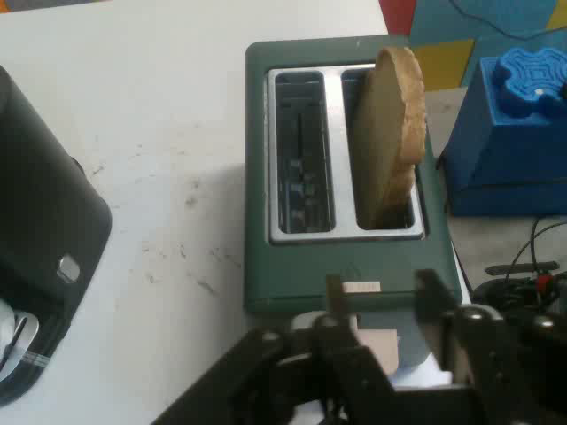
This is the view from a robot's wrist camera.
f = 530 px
the surface at [395, 254] depth value (metres) ... 0.316
depth reading for the surface at [462, 217] (metres) ... 1.200
the surface at [407, 141] camera depth (metres) ... 0.306
closest between the bread at [390, 134] and the surface at [96, 303] ... bread at [390, 134]
